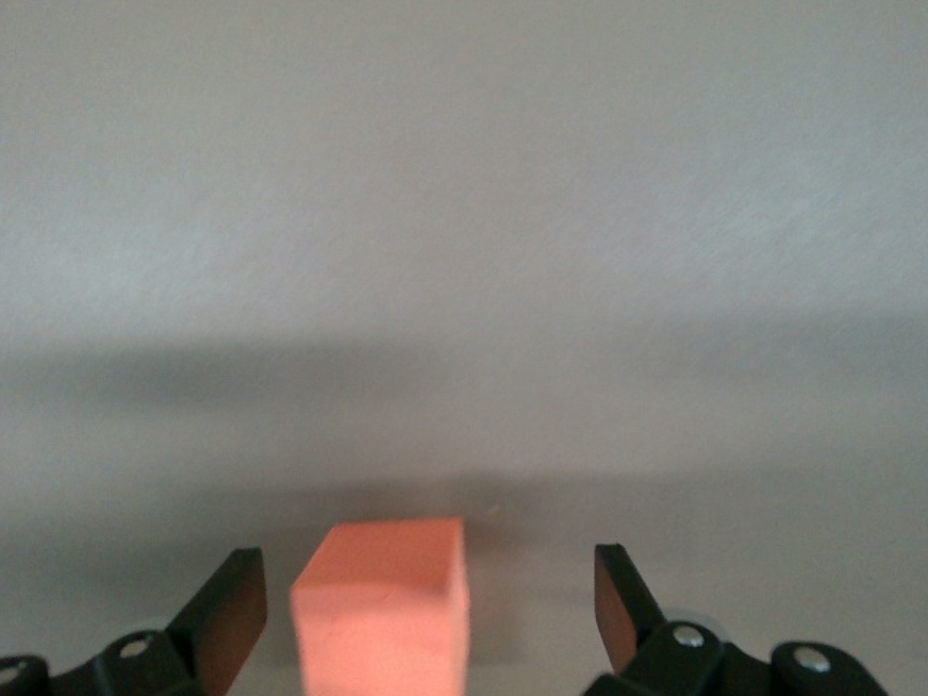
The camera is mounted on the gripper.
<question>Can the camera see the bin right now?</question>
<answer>No.</answer>
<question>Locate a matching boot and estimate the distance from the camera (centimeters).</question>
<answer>No matching boot visible.</answer>
